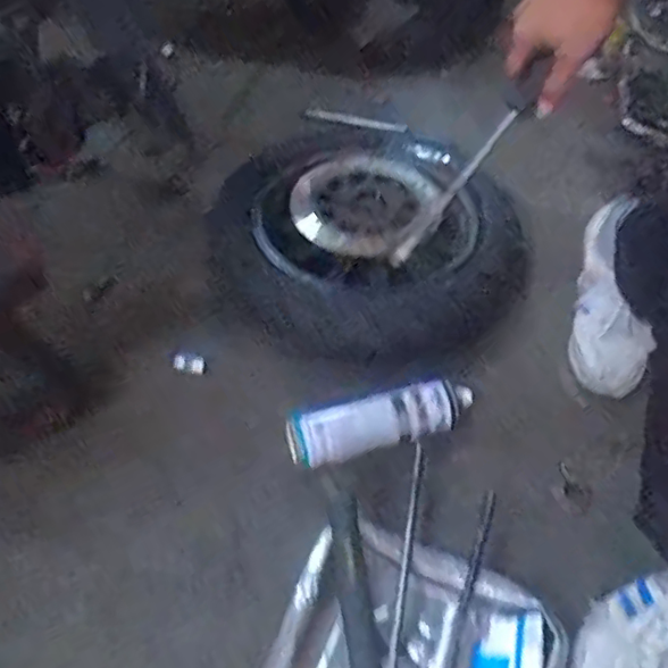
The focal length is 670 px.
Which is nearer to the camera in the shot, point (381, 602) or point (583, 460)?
point (381, 602)

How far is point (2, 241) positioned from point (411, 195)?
0.699 meters

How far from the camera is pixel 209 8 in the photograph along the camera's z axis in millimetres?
1305

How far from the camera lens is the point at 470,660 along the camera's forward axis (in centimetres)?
63.6

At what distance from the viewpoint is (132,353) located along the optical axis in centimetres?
84.5

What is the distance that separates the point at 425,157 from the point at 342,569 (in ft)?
2.111

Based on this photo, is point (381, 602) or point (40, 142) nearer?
point (381, 602)

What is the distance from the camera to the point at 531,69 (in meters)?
0.610

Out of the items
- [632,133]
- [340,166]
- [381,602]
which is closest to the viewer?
[381,602]

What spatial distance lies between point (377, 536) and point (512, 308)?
395 mm

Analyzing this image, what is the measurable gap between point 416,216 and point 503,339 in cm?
21.1

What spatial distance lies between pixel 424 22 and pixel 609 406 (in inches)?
39.69

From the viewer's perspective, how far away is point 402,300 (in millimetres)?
911

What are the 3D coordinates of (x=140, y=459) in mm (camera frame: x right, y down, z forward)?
(-240, 156, 828)

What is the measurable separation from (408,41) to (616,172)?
21.50 inches

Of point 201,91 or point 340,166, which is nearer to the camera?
point 340,166

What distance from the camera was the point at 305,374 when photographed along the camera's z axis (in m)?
0.889

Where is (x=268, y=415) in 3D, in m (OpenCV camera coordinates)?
(-0.086, 0.106, 0.875)

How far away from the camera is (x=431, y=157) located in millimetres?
1046

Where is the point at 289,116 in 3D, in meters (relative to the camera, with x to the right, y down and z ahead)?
(-0.106, -0.512, 1.571)

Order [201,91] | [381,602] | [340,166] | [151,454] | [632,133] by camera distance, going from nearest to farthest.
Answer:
[381,602]
[151,454]
[340,166]
[632,133]
[201,91]

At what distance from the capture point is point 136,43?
1.153 metres

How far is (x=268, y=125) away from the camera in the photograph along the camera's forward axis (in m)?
1.533
